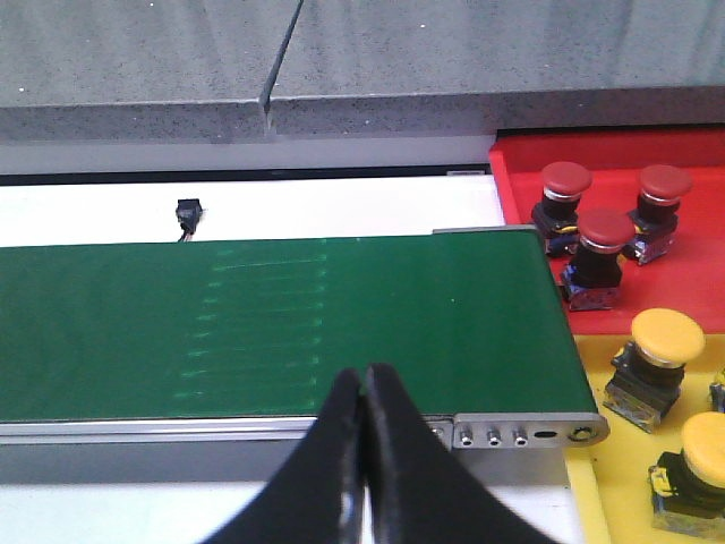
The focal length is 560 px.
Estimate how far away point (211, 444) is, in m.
0.319
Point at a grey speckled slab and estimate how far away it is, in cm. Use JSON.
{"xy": [374, 67], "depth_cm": 55.7}
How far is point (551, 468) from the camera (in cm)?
34.0
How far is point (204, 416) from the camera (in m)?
0.308
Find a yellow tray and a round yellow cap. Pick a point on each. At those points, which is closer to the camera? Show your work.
Yellow tray: pixel (607, 473), depth ≈ 34.0 cm
Round yellow cap: pixel (704, 431), depth ≈ 27.7 cm
Comparison: 27.7 < 34.0
Closer to the camera: round yellow cap
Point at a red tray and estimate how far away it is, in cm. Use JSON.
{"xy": [685, 280], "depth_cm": 44.8}
